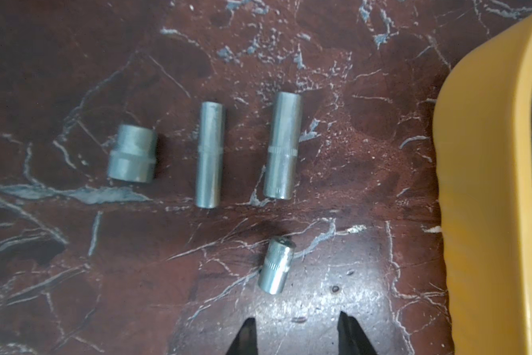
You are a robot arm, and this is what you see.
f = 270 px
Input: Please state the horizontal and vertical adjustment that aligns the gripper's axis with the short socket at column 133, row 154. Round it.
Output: left 7 centimeters, up 4 centimeters
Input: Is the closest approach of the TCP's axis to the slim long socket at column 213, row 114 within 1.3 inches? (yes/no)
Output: no
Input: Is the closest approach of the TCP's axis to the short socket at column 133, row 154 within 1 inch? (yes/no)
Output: no
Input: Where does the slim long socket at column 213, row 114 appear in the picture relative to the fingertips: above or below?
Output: above
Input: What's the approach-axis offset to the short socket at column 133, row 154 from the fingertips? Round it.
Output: 5 centimeters
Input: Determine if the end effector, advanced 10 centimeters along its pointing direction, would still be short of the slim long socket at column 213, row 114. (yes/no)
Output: no
